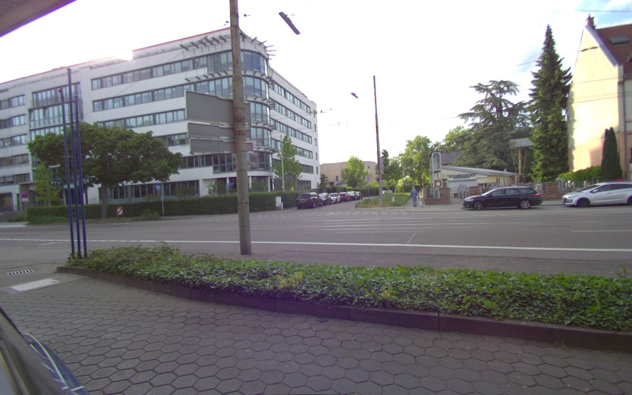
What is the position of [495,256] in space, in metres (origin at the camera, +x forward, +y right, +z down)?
(8.13, 4.58, 1.44)

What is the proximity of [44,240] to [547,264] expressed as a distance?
75.0ft

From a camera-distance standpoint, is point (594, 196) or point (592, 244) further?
point (594, 196)

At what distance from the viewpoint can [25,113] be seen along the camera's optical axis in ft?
173

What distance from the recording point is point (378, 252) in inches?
370

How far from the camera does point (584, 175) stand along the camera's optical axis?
29.9m

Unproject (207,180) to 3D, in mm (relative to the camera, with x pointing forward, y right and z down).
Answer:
(42428, -13390, -2037)

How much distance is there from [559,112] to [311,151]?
143 ft

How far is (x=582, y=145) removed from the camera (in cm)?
3374

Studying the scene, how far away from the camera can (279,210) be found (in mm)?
34417

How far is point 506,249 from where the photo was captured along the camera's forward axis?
8777 millimetres

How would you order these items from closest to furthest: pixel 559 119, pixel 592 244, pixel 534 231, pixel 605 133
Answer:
pixel 592 244, pixel 534 231, pixel 605 133, pixel 559 119

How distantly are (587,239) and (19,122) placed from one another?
71755 millimetres

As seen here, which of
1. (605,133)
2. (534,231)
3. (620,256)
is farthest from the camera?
(605,133)

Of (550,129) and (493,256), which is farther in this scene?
(550,129)

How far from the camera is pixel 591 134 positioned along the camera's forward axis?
3157cm

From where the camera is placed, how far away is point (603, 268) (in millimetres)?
6132

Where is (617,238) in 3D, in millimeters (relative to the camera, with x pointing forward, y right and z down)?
(9225, 8590, 1161)

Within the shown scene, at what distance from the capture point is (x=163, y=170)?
30.4 metres

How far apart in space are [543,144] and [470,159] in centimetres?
3267

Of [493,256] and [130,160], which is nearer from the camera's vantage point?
[493,256]

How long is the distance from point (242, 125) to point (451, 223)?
10.5m

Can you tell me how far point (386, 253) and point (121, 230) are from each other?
772 inches
